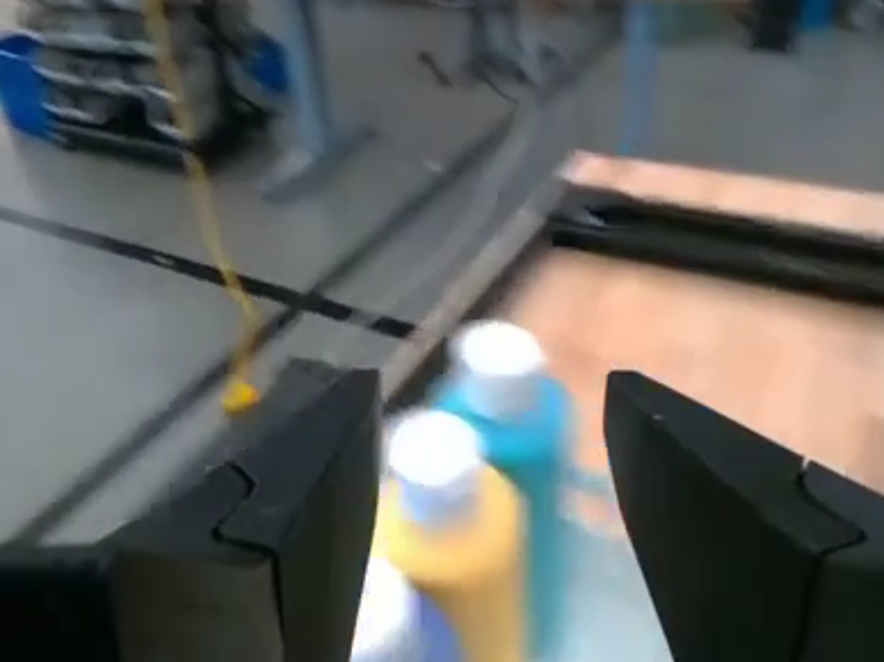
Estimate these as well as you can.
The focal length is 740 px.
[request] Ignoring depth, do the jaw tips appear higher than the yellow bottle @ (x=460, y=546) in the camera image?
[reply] yes
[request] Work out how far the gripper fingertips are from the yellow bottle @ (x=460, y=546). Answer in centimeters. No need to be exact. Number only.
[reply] 12
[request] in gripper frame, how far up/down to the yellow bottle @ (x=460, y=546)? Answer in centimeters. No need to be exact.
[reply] down 9
